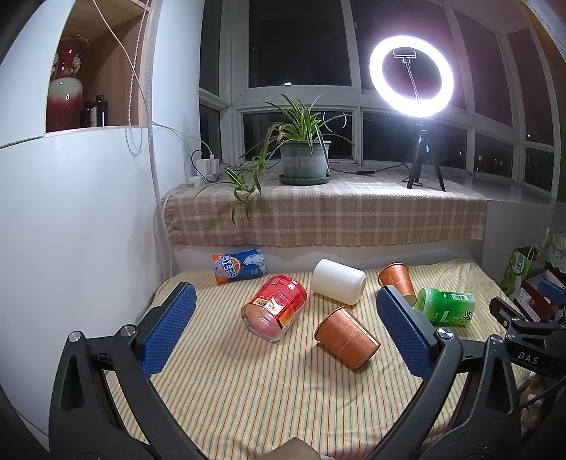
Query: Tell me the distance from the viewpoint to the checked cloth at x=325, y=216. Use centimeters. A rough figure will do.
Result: 48cm
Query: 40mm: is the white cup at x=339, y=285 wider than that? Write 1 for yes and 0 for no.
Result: 1
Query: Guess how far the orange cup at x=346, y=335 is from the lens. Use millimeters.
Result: 259mm
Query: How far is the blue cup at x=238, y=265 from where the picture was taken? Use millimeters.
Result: 468mm
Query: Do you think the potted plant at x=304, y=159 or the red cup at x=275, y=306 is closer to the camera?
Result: the red cup
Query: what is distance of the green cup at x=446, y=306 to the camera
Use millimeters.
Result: 277mm
